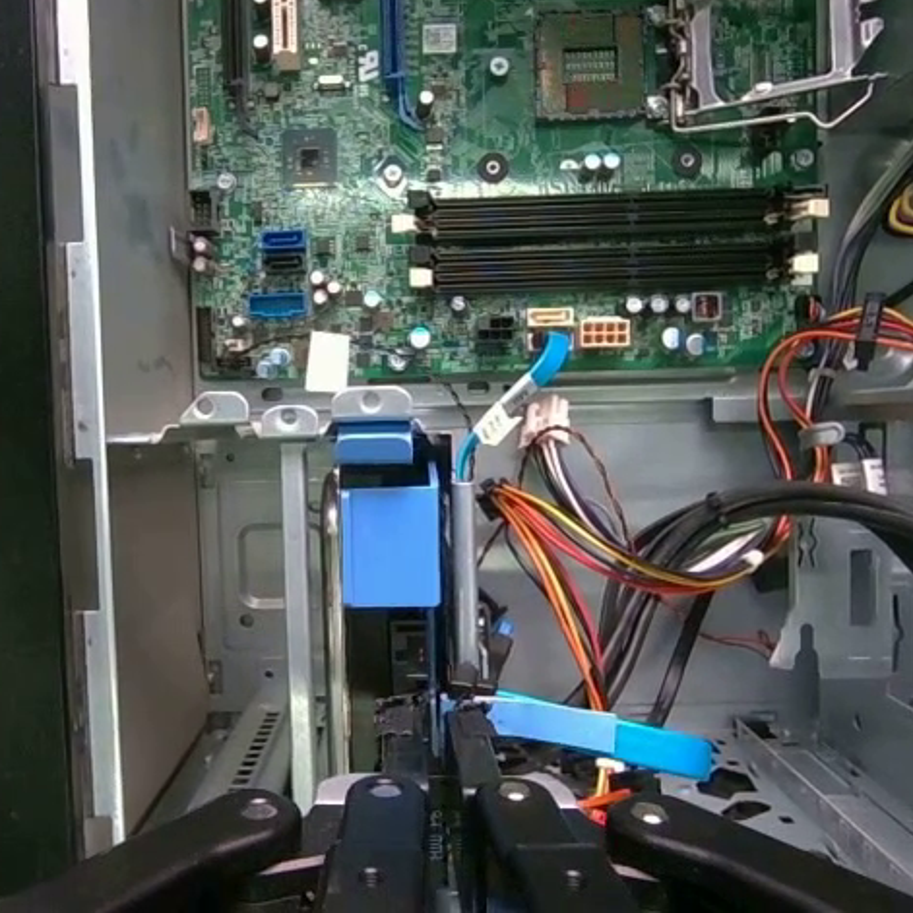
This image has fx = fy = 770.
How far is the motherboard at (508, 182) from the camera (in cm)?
30.3
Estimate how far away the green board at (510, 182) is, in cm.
30.2
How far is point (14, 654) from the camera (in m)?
0.16
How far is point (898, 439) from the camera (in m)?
0.26
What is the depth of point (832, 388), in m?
0.28
